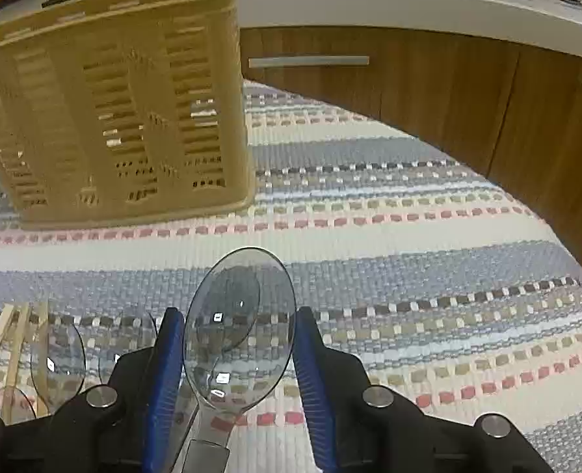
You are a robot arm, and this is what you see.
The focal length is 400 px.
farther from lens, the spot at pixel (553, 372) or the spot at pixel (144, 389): The spot at pixel (553, 372)
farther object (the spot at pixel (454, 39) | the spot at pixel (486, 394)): The spot at pixel (454, 39)
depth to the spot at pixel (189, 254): 10 inches
